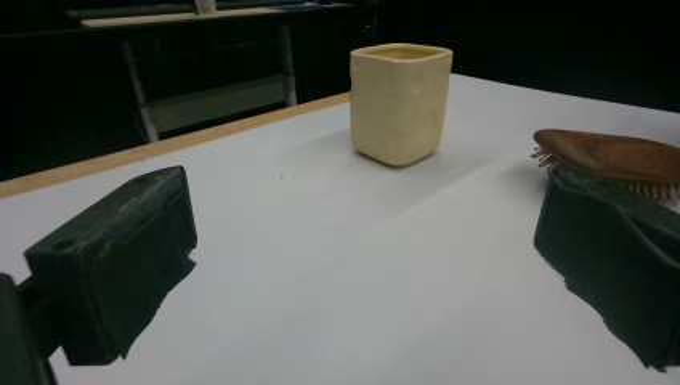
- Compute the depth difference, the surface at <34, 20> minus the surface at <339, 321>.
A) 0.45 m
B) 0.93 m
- B)
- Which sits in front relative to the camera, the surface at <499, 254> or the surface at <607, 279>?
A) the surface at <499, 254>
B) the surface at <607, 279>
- B)
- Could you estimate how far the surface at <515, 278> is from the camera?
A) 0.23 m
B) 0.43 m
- A)
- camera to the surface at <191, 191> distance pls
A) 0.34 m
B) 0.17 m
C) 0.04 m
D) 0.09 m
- A)
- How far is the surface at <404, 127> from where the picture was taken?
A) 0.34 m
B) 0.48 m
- A)
